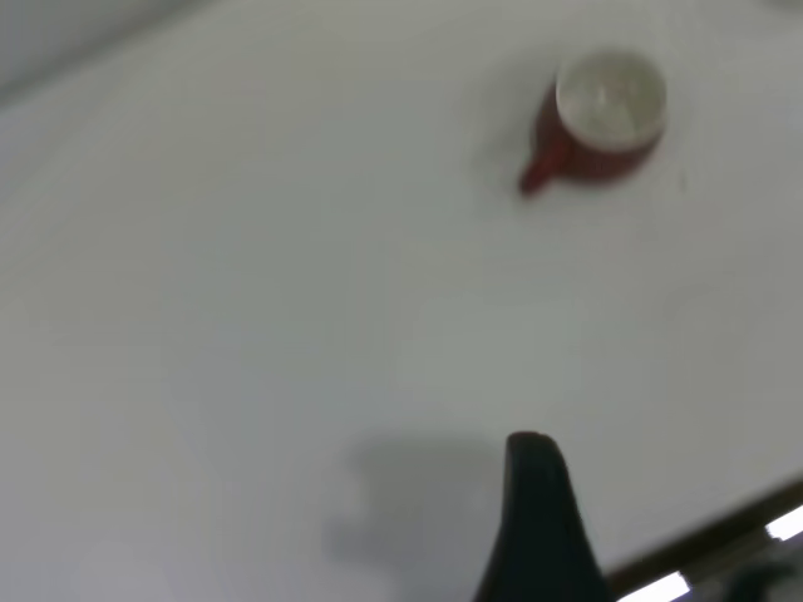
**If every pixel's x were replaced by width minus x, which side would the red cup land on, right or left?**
left

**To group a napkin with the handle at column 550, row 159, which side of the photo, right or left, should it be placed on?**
right

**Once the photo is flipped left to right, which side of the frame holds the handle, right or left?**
left

